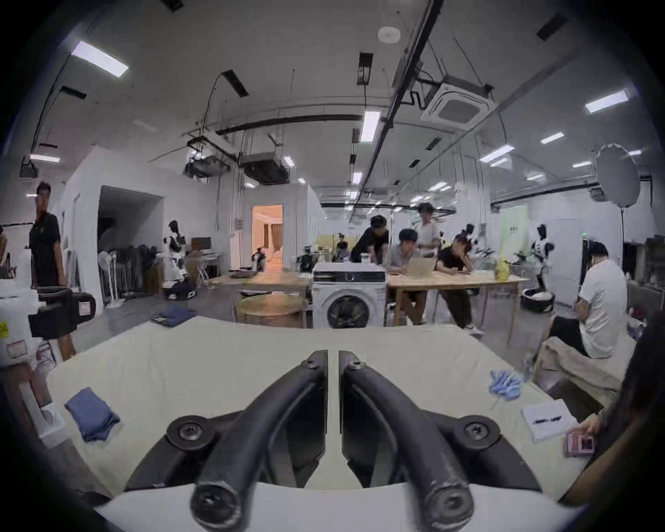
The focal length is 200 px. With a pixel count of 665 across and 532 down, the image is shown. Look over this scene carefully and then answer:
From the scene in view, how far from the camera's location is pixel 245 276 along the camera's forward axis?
1.789 metres

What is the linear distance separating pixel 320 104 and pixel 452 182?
549.5 centimetres

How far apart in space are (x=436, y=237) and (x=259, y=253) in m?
3.073

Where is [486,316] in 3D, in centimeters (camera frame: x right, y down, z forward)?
(240.0, 77.8, 240.0)

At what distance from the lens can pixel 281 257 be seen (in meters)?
6.664

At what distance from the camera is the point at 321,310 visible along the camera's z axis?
5.141ft

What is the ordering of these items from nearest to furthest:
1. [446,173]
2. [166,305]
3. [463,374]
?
[463,374] < [166,305] < [446,173]

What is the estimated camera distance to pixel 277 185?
6.165 meters

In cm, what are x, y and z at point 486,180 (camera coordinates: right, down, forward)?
(528.2, -295.1, 496.4)

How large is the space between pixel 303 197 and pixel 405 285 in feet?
18.326

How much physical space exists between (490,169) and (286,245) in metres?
7.762

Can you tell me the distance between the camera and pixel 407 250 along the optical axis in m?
2.194

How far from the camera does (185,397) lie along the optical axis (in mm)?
426

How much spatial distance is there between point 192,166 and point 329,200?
18.260ft

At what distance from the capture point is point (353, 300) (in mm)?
1569

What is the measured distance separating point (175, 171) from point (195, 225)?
1709 millimetres

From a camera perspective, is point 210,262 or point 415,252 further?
point 210,262

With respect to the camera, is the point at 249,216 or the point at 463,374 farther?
the point at 249,216

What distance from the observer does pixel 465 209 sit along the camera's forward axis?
5267 mm

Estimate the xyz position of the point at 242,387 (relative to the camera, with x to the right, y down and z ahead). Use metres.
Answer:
(-0.308, 0.416, 0.551)

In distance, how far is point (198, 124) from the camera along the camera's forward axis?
332.5cm

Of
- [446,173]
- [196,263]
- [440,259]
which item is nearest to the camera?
[440,259]

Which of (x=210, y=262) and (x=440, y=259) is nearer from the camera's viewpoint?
(x=440, y=259)
